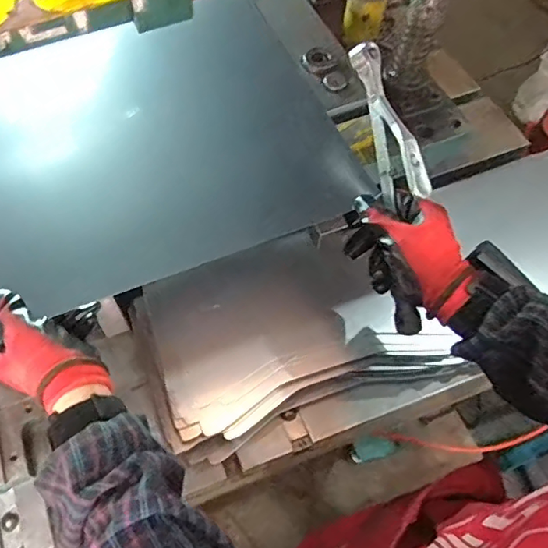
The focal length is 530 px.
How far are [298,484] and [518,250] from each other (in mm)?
742

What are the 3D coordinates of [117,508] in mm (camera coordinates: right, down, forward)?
(-102, 152, 334)

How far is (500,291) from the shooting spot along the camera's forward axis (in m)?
0.46

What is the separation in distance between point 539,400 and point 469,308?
0.277 ft

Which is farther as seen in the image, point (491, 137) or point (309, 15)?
point (491, 137)

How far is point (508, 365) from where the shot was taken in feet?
1.47

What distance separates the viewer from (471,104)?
103.7cm

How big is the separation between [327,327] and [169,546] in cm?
35.8

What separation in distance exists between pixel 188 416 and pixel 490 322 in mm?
328

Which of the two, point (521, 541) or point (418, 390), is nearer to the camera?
point (521, 541)

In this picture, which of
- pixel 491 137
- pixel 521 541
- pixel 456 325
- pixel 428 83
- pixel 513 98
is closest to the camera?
pixel 521 541

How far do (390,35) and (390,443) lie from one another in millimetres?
862

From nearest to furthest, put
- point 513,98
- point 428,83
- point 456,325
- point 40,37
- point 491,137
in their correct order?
point 40,37
point 456,325
point 428,83
point 491,137
point 513,98

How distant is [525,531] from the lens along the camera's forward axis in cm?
30.2

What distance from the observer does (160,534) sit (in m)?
0.34

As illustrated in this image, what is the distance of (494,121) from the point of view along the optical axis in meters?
0.98

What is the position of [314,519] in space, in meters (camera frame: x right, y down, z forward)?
(0.087, 0.562, 1.241)

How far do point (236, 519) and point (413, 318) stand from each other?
0.90 metres

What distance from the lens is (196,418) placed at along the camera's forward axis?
23.17 inches

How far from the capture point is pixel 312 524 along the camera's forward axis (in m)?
1.23

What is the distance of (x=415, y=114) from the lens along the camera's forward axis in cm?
66.8

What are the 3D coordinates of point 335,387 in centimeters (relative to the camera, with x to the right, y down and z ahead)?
(7.7, 14.9, 71.2)

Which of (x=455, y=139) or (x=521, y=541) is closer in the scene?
(x=521, y=541)
